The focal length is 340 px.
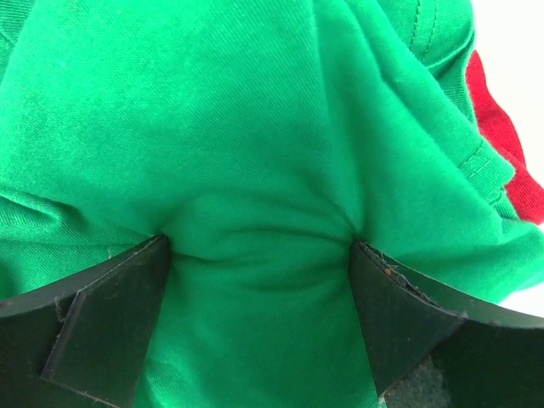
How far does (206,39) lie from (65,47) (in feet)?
0.152

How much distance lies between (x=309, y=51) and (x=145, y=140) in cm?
6.3

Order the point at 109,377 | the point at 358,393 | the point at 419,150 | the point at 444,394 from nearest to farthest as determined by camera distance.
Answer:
the point at 444,394 < the point at 109,377 < the point at 419,150 < the point at 358,393

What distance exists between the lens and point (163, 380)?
142mm

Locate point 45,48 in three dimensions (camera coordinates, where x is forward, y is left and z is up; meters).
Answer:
(0.109, 0.074, 0.052)

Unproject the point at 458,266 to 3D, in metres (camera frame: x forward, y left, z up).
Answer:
(0.133, -0.076, -0.024)

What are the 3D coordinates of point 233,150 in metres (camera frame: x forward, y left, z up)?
(0.119, 0.013, 0.020)

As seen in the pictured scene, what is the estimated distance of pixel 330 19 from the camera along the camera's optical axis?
11.0 centimetres

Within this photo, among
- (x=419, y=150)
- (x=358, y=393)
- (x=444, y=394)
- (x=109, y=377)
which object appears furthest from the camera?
(x=358, y=393)

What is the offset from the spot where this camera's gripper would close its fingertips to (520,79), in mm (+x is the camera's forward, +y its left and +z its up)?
(17, -131, 82)

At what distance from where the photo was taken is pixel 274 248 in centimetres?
13.5

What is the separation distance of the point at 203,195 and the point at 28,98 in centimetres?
6.8

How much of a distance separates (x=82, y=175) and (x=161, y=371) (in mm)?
87

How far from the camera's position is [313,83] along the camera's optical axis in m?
0.112

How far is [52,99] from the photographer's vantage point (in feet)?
0.373

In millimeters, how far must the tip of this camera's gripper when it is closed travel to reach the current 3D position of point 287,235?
20

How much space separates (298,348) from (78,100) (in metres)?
0.128

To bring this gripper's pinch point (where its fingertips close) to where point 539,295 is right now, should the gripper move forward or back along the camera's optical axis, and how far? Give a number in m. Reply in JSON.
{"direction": "forward", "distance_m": 0.033}

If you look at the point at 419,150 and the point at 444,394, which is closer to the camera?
the point at 444,394

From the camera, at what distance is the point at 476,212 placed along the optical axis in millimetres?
125

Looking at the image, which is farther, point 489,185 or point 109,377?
point 489,185

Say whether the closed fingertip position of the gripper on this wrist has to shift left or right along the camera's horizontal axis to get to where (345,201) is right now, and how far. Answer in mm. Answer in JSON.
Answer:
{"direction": "right", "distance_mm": 34}

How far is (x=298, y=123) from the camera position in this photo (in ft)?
0.383

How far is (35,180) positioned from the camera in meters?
0.120

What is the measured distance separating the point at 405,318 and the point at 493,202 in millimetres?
79

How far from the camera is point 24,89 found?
0.112 meters

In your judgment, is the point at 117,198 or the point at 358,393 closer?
the point at 117,198
